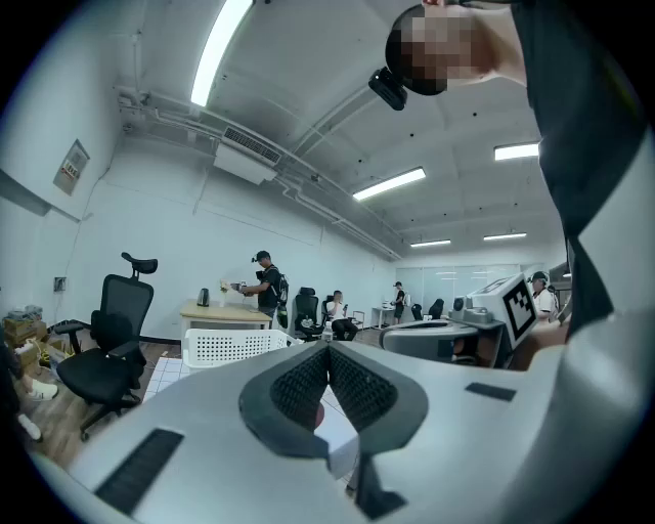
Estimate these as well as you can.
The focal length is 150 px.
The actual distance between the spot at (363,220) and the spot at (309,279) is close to 2.45 metres.
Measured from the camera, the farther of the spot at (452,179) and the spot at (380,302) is the spot at (380,302).
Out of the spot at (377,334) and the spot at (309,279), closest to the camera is the spot at (309,279).
